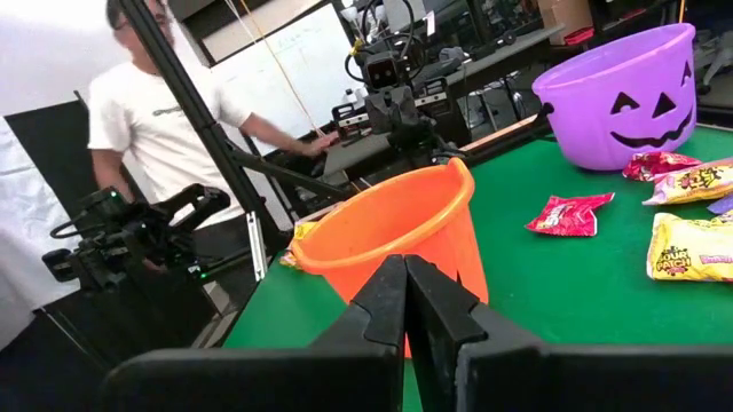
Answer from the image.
With respect to the yellow crinkly candy packet seen at (691, 247), the red packet seen at (566, 219) is positioned to the left in the frame.
versus the red packet seen at (566, 219), the yellow crinkly candy packet seen at (691, 247) in camera depth: closer
